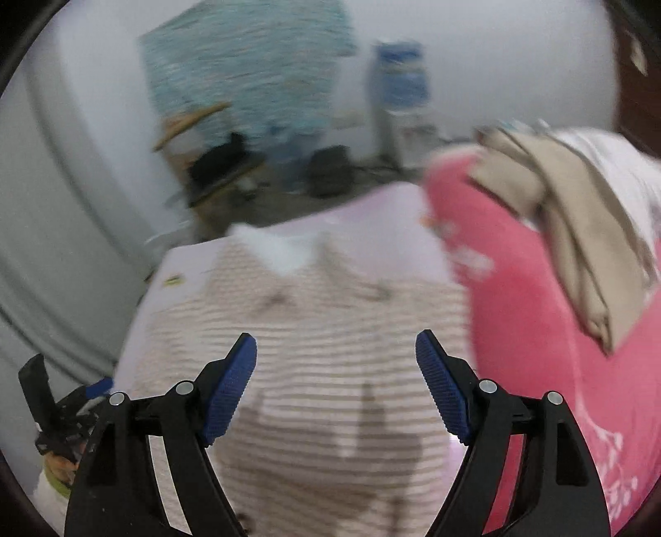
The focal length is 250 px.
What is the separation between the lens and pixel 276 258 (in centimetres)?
36.2

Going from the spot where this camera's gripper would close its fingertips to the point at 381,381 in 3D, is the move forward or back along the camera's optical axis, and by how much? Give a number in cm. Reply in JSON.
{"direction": "forward", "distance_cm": 7.8}

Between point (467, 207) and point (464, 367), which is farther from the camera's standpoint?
point (467, 207)

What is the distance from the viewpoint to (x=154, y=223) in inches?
47.95

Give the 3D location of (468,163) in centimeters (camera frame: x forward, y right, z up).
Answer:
(35.4, 21.3, 18.1)

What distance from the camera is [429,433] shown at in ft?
0.567

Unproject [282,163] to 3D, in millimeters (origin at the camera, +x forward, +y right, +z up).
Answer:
(1411, -322, 657)

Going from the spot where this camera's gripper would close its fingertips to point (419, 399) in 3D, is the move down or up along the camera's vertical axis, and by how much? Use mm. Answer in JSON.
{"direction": "down", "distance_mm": 65}

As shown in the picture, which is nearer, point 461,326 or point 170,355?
point 461,326

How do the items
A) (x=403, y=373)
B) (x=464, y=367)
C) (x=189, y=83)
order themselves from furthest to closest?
(x=189, y=83) → (x=403, y=373) → (x=464, y=367)

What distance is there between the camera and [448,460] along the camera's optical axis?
0.166 meters

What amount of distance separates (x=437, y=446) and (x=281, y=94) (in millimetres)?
1618

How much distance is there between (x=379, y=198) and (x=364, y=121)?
48.41 inches

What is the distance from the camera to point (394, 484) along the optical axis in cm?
15.4

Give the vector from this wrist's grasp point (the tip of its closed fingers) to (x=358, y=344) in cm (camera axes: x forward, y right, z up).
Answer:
(10.7, 1.9, -2.8)

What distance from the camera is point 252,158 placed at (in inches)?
39.13

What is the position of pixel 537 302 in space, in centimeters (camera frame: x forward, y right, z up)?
(20.5, 20.4, -2.8)

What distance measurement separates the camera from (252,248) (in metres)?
0.368

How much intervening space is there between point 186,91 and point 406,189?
62.99 inches

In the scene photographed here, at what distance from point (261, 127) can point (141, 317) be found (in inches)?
52.91

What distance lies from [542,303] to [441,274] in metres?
0.126

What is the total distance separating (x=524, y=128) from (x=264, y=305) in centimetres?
96.9

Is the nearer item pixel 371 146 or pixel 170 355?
pixel 170 355

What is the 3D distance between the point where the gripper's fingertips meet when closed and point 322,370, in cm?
11.5

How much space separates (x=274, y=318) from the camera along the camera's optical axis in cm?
31.8

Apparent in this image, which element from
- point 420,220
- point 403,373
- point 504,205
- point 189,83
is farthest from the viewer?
point 189,83

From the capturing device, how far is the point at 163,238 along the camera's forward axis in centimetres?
117.7
